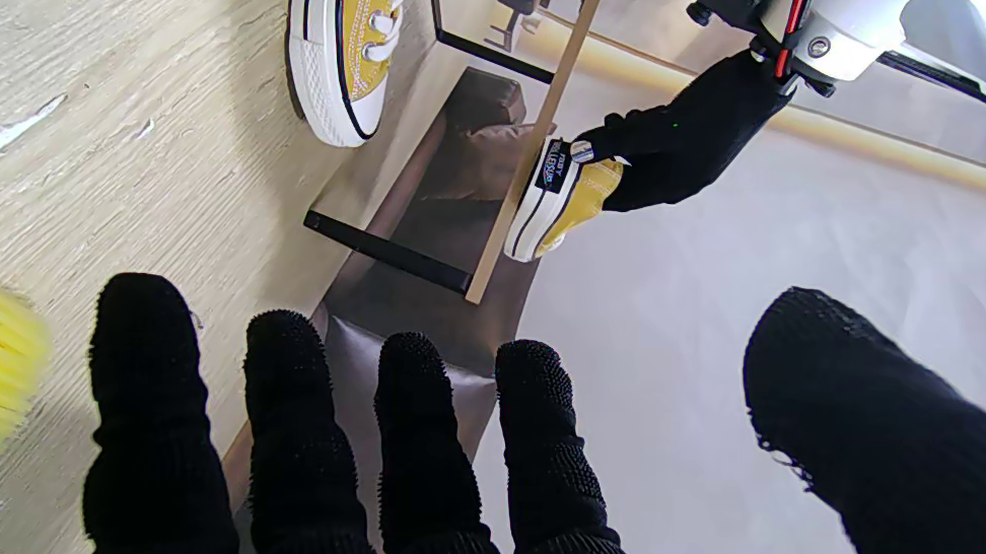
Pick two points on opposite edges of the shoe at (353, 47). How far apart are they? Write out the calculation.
True span ≈ 6.5 cm
Edge pixels: (288, 34), (390, 55)
Span in pixels = √((390 - 288)² + (55 - 34)²) = 104 px
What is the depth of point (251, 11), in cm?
29.7
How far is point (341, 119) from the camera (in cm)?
37.1
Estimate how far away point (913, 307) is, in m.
0.706
